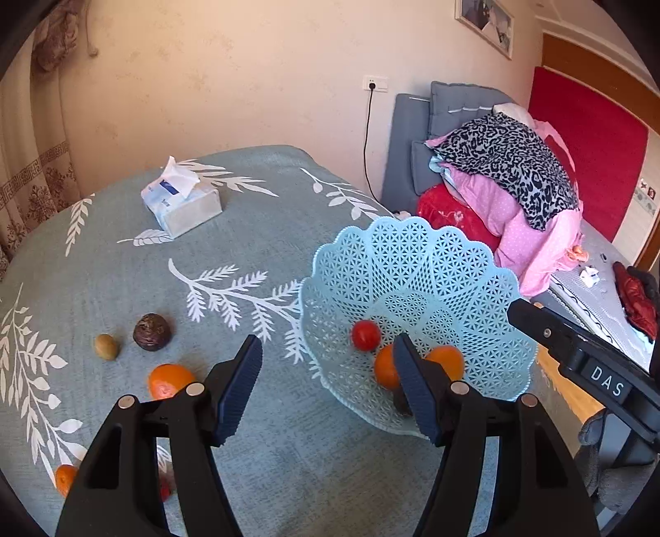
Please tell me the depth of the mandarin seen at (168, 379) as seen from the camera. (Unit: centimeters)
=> 15.4
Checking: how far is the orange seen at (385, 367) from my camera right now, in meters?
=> 0.178
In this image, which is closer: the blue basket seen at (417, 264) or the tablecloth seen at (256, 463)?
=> tablecloth
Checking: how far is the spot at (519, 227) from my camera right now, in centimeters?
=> 88.2
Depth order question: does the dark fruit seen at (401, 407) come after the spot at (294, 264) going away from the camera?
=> No.
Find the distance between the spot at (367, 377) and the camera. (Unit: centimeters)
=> 19.3
